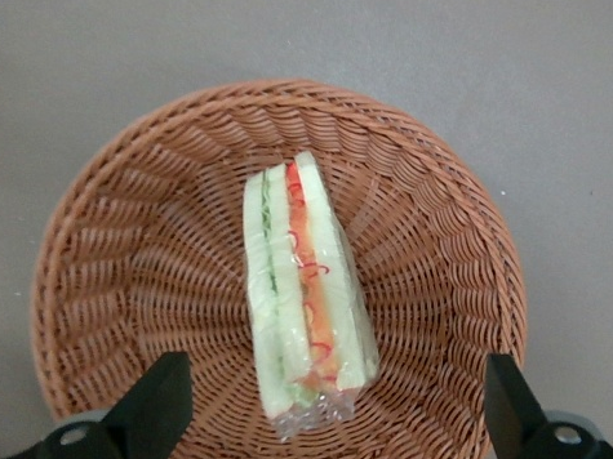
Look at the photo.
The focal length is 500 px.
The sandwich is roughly 5.5 cm across.
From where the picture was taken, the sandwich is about 24.6 cm away.
